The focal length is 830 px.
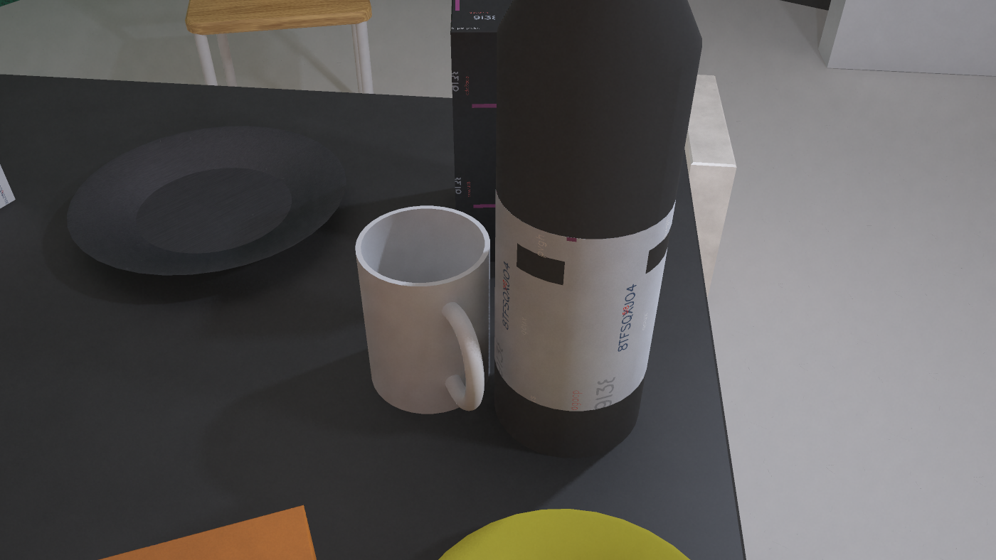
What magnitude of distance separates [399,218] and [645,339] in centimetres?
16.0

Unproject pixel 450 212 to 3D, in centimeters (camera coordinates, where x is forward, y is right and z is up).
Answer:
(48.5, -2.8, 3.9)

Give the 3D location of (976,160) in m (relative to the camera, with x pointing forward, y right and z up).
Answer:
(2.364, 1.369, 0.341)

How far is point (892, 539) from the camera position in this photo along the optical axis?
55.24 inches

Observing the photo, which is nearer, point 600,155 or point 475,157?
point 600,155

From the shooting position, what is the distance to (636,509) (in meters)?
0.443

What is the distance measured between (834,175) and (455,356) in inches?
82.37

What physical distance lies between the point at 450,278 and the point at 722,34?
2.891m

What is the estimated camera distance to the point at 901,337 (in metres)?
1.791

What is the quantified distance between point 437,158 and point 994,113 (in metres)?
2.499

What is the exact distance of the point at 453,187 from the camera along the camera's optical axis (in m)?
0.685

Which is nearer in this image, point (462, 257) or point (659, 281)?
point (659, 281)

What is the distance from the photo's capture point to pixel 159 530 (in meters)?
0.431

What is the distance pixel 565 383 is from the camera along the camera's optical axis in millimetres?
431

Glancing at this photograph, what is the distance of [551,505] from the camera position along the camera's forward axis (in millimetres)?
445

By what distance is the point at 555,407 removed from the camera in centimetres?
44.4

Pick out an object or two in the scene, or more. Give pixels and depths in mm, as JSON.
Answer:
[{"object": "mug", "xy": [428, 310], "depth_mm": 442}]
